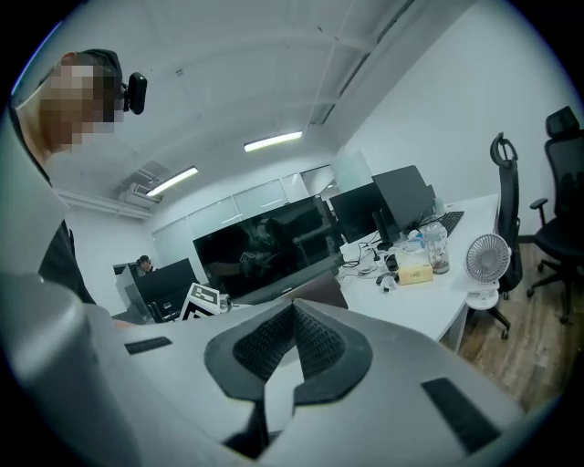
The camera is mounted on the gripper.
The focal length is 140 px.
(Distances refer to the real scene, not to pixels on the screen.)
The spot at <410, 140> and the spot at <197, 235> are 4.35 m apart.
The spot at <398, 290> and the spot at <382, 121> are 2.71 m apart.
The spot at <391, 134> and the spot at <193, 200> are 4.13 m apart.
